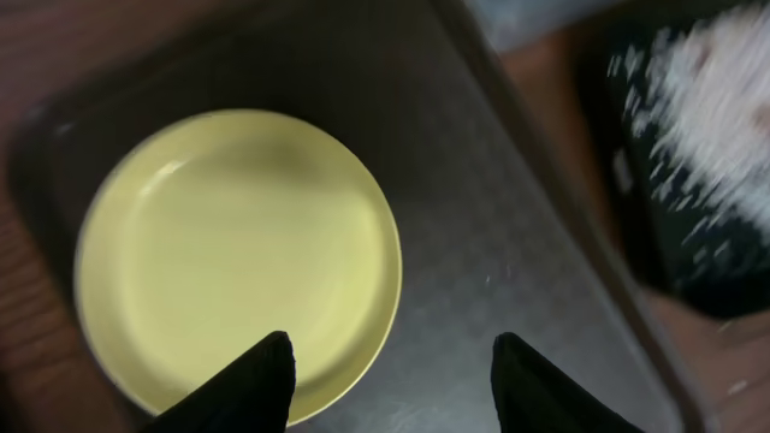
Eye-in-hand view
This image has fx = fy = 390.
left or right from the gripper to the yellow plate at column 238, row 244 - left
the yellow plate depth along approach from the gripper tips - 14.4 cm
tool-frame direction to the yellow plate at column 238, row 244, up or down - down
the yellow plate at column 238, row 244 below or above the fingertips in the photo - above
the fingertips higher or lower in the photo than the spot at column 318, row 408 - higher
